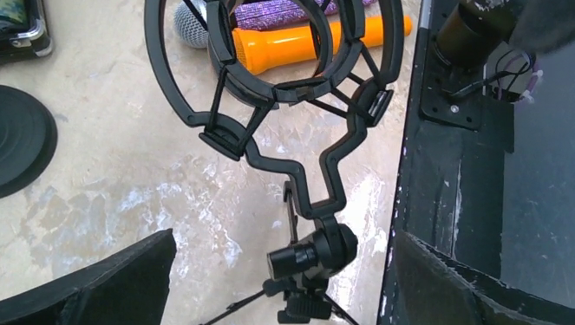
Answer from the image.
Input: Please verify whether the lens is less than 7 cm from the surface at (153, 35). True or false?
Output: False.
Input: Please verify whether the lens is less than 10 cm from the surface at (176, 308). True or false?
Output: False.
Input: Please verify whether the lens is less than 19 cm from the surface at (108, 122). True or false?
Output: False.
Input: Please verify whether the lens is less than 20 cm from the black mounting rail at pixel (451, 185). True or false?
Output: False.
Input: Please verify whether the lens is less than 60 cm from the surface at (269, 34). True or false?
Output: True.
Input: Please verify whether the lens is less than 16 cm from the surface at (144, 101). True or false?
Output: False.
